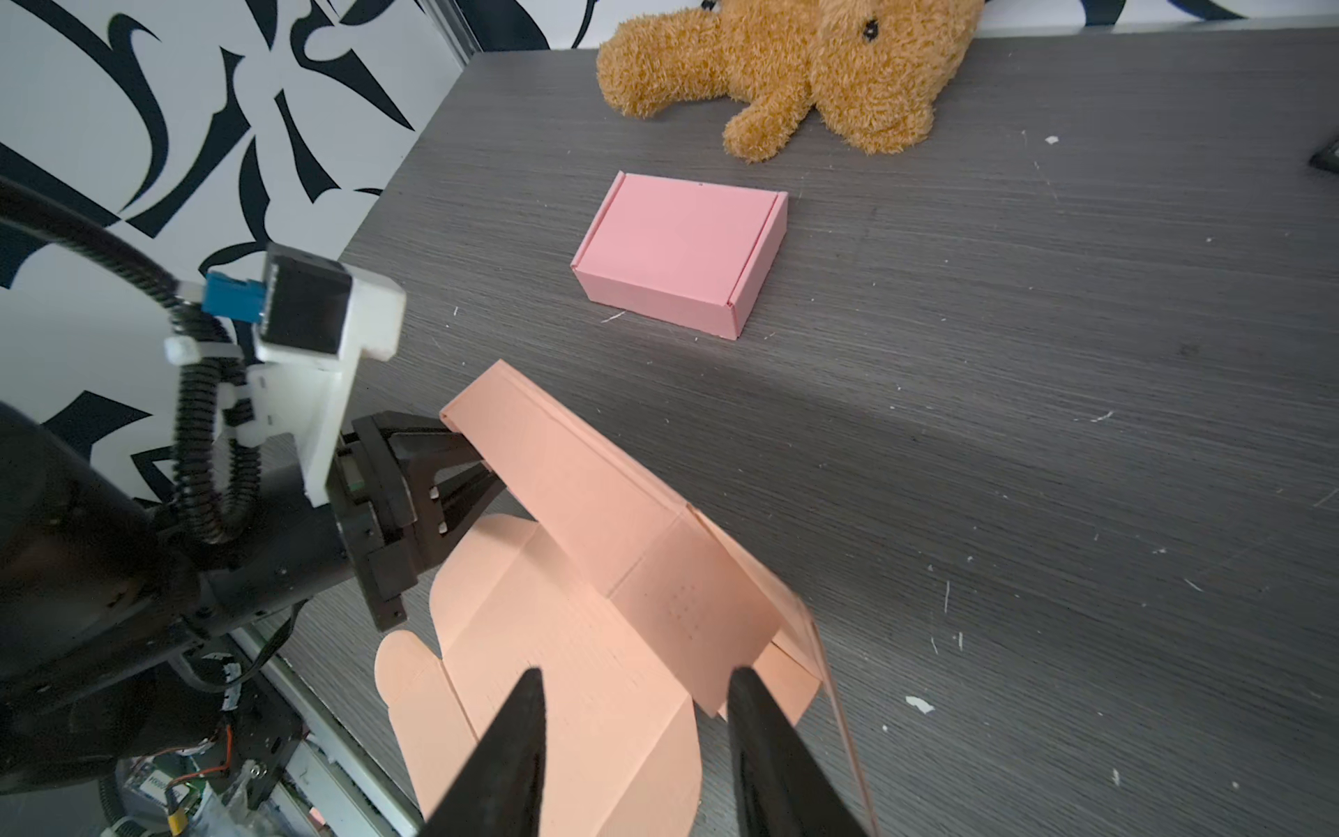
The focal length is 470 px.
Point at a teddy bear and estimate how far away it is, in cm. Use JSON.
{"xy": [862, 59], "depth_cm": 35.1}
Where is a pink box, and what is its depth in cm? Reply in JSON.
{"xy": [676, 254], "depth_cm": 37.2}
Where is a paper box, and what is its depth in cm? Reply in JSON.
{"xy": [611, 591], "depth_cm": 14.5}
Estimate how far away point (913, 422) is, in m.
0.308
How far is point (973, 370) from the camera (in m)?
0.308
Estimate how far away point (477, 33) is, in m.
0.706
